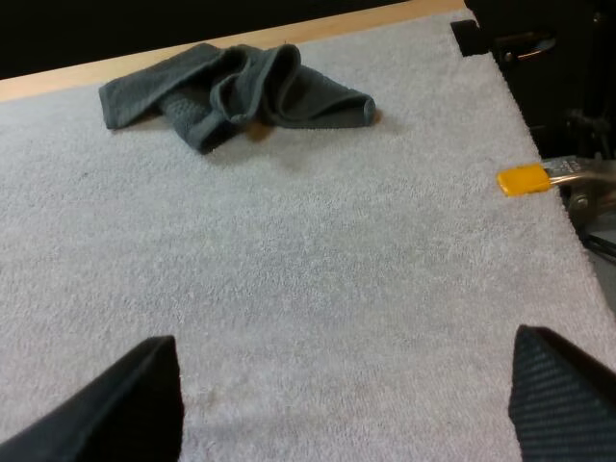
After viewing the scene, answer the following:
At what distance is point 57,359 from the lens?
0.419 m

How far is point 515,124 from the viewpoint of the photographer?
1.642 ft

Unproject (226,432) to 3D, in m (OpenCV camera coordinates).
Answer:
(-0.054, 0.117, 0.357)

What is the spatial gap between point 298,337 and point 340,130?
222 millimetres

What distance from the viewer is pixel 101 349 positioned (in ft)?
1.368

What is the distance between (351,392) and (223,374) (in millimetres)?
86

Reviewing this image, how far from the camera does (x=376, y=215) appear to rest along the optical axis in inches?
17.99

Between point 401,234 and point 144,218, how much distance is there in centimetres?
22.1

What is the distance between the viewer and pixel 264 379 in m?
0.377

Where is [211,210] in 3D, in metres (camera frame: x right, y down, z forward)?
(-0.088, -0.025, 0.495)

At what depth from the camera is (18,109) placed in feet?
2.172

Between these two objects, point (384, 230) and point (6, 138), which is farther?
point (6, 138)

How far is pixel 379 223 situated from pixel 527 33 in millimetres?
310

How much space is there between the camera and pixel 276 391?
1.213 feet

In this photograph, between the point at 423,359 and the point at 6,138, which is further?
the point at 6,138

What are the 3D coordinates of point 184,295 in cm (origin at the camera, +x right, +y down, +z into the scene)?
(-9.7, 4.1, 43.7)

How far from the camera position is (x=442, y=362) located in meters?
0.363

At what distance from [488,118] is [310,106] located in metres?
0.161

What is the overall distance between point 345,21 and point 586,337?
468mm

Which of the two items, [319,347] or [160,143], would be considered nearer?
[319,347]

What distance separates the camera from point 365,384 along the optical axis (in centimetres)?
36.2
